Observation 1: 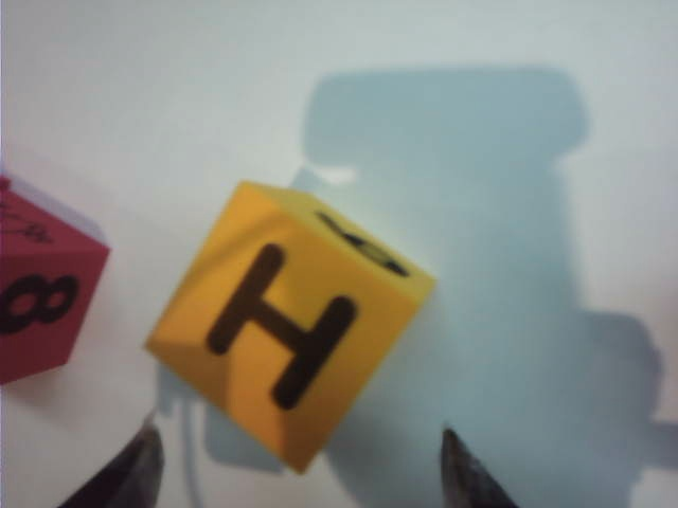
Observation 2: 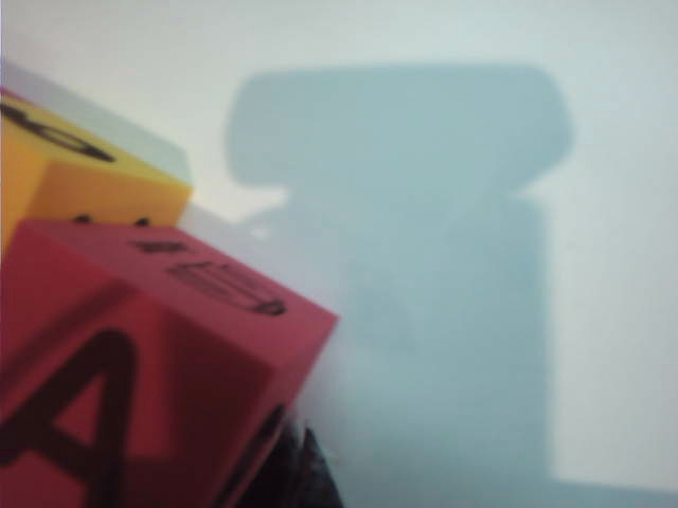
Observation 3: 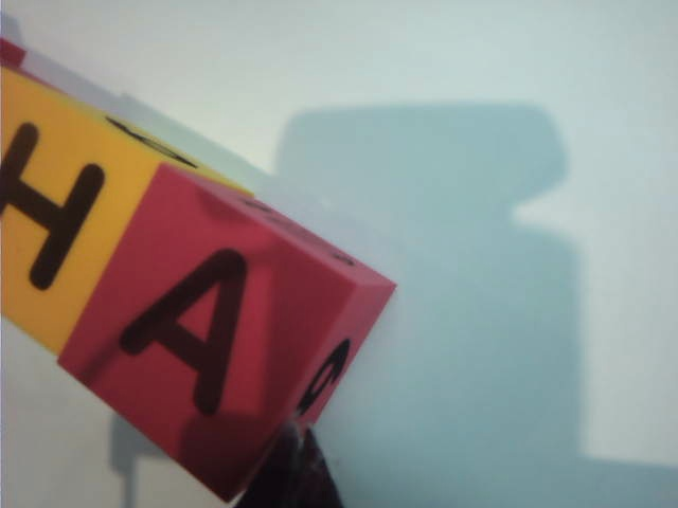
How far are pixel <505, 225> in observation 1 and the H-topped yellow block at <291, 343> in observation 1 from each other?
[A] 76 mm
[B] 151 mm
[A] 76 mm
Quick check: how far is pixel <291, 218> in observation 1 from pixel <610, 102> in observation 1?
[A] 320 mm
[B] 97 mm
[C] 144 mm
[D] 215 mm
[B] 97 mm
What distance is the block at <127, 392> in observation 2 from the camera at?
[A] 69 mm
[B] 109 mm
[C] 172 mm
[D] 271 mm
[A] 69 mm
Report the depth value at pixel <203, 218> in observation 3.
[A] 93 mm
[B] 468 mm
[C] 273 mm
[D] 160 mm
[A] 93 mm
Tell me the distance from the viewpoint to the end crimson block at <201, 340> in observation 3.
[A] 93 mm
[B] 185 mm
[A] 93 mm
